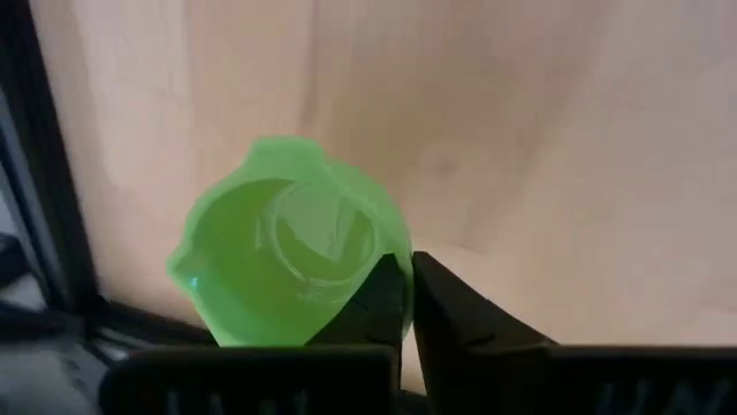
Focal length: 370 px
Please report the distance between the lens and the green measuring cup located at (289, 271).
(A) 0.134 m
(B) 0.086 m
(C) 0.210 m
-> (A) 0.134 m
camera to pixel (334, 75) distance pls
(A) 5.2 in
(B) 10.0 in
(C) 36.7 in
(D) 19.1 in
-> (A) 5.2 in
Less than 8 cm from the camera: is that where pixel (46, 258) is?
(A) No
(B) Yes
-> (A) No
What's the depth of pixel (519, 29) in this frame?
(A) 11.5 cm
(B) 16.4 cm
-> (A) 11.5 cm
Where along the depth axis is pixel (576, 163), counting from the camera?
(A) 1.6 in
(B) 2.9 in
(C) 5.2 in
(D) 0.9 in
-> (C) 5.2 in
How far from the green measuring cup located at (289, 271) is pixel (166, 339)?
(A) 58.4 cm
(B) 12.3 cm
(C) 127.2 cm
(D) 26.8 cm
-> (B) 12.3 cm
